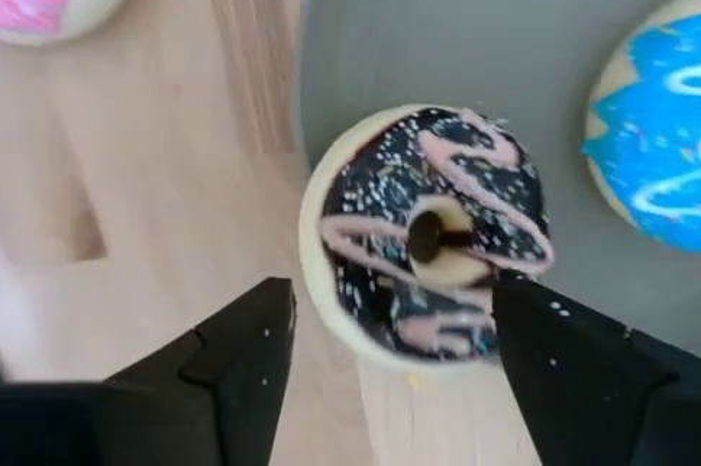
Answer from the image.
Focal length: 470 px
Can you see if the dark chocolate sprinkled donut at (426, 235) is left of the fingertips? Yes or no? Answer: No.
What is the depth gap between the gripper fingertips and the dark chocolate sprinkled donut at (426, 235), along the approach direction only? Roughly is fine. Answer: 3 centimetres.
